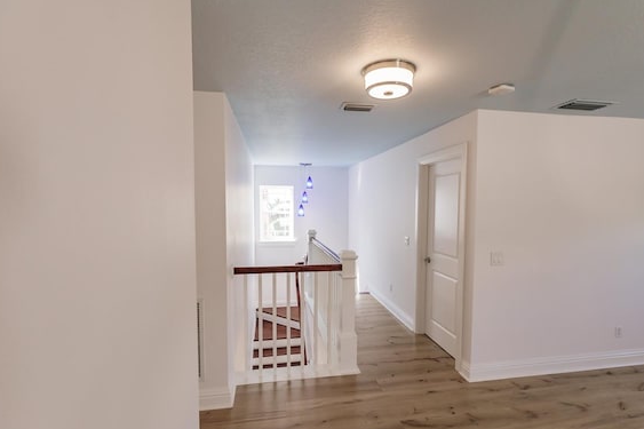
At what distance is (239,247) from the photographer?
323 centimetres

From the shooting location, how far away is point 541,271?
107 inches

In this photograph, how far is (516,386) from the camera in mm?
2549

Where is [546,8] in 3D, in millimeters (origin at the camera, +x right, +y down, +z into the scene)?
(941, -861, 1267)

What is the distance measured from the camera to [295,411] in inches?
89.5

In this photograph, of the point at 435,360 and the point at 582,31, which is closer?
the point at 582,31

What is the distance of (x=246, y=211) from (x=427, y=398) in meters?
2.93

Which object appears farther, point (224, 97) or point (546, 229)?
point (546, 229)

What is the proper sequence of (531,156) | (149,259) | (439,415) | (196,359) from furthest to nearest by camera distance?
(531,156)
(439,415)
(196,359)
(149,259)

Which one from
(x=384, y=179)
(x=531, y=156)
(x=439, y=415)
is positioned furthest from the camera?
(x=384, y=179)

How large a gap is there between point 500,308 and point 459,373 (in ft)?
2.37

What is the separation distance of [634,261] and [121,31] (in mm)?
4234

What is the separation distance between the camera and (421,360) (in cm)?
302

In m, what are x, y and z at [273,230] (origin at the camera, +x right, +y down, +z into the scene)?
(-1.07, 0.37, 6.85)

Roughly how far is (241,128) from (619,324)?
4.30m

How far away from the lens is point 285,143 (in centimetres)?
414

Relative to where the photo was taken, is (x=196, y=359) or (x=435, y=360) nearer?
(x=196, y=359)

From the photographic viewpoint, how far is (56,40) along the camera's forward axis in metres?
0.62

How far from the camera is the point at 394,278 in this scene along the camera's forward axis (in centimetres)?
444

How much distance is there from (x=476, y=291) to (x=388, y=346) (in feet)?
4.16

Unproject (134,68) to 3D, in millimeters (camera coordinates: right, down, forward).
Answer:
(-502, -392, 844)

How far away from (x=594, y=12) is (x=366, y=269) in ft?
15.8

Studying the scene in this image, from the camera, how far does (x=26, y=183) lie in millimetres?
545
